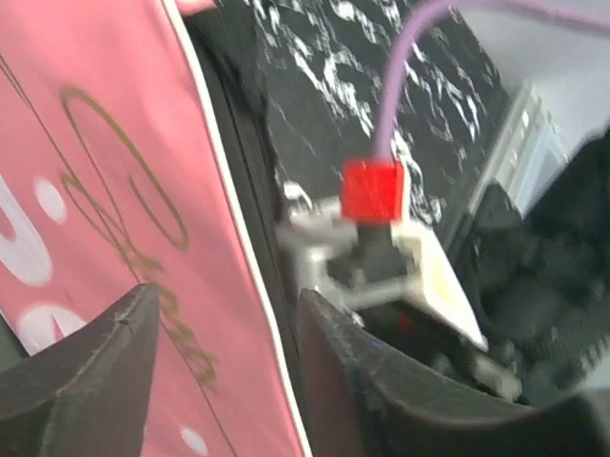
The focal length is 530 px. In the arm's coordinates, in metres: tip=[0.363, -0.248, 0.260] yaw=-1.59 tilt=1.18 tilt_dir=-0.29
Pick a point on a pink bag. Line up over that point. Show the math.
Pink bag: at (32, 28)
Where the gripper would land: (32, 328)
Gap right in the image ≈ -0.049 m
Gap up in the image ≈ 0.099 m
Image right, in the arm's axes = (cos(yaw), sin(yaw)) = (cos(-1.59), sin(-1.59)) = (-0.019, -1.000)
Image up, in the arm's axes = (-sin(yaw), cos(yaw)) = (1.000, -0.019)
Move = gap right · image right + gap up · image up = -0.049 · (-0.019, -1.000) + 0.099 · (1.000, -0.019) = (0.100, 0.047) m
Target = tip + move = (0.363, -0.248) + (0.100, 0.047) = (0.463, -0.201) m
Length of the move = √(0.100² + 0.047²) = 0.110 m
Lined up before the move (within 0.02 m)? 0.110 ≥ 0.02, so no
